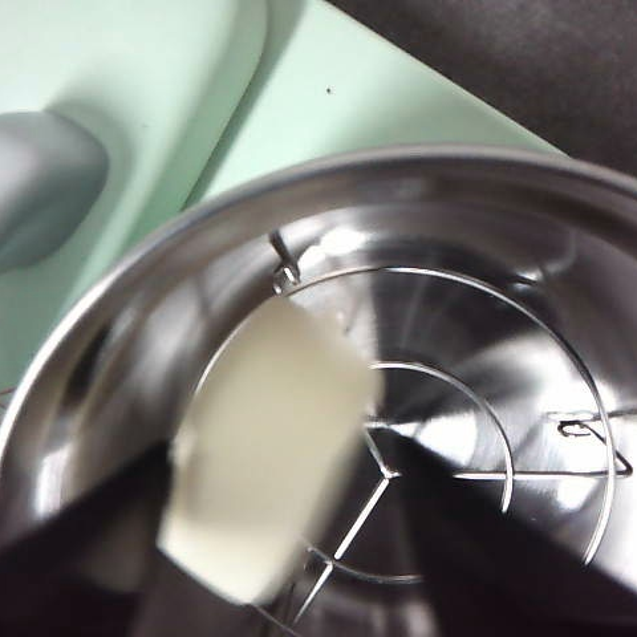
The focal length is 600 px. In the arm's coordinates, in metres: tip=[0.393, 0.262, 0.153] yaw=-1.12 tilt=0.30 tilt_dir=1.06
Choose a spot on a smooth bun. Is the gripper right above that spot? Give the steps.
Smooth bun: at (266, 453)
Spot straight below the gripper: (287, 460)
Error right in the picture: about -0.003 m
Error up in the picture: about 0.006 m
Picture right, in the arm's axes = (cos(yaw), sin(yaw)) = (cos(-1.12), sin(-1.12)) = (0.436, -0.900)
Picture up, in the arm's axes = (-sin(yaw), cos(yaw)) = (0.900, 0.436)
Move = error right * picture right + error up * picture up = -0.003 * (0.436, -0.900) + 0.006 * (0.900, 0.436) = (0.004, 0.005) m
Goal = tip + move = (0.393, 0.262) + (0.004, 0.005) = (0.397, 0.267) m
Length of the move = sqrt(0.004^2 + 0.005^2) = 0.006 m
Lined up (within 0.02 m)? 0.006 < 0.02, so yes
